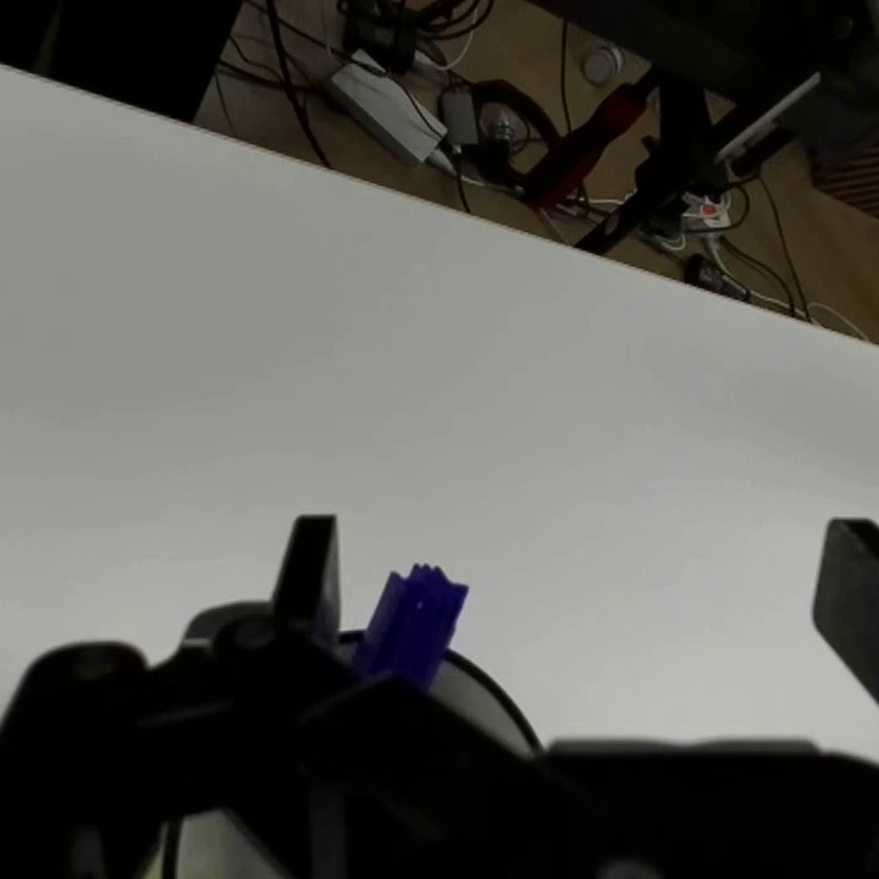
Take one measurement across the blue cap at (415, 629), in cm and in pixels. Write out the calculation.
Physical size ≈ 1.7 cm
Endpoints: (375, 610), (448, 645)
Apparent size = √((448 − 375)² + (645 − 610)²) = 81 px
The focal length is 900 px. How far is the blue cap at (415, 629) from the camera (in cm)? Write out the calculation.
Depth = focal length × physical size ÷ apparent size = 900 × 1.7 ÷ 81 = 18.9 cm
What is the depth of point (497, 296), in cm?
38.3
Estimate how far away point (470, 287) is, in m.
0.377
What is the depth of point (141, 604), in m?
0.268
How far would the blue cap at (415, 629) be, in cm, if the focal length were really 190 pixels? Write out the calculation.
Depth = focal length × physical size ÷ apparent size = 190 × 1.7 ÷ 81 = 4.0 cm
